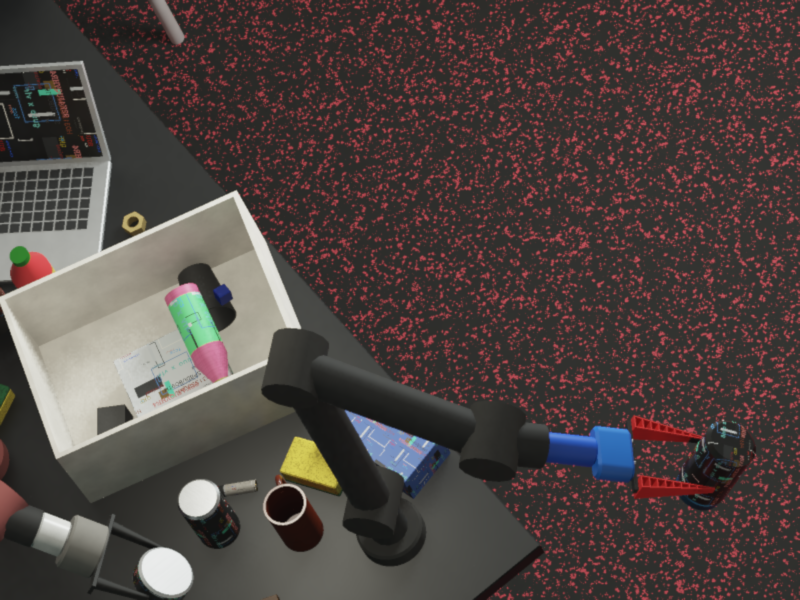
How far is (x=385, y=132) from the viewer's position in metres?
6.609

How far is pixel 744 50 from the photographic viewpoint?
651.0 cm

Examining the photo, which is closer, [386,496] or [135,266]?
[386,496]

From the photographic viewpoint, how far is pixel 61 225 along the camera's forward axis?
18.237 feet

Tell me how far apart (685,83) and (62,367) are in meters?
1.579

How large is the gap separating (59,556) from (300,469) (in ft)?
1.317

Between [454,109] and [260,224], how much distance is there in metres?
0.427

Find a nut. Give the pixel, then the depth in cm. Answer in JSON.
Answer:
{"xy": [132, 219], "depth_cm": 553.9}

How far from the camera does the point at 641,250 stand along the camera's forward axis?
20.906ft

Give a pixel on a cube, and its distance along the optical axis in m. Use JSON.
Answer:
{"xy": [223, 294], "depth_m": 5.340}

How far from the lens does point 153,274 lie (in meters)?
5.426

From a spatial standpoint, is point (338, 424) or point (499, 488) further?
point (499, 488)

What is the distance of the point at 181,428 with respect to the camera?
5248 millimetres

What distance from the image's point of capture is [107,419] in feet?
17.528

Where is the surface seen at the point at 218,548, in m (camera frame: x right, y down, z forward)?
(-0.273, 0.374, 5.249)

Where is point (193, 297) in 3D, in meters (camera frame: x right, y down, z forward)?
(-0.314, -0.004, 5.305)

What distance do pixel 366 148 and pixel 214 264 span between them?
1183 millimetres

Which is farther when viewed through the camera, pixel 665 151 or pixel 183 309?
pixel 665 151

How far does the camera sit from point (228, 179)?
21.791ft
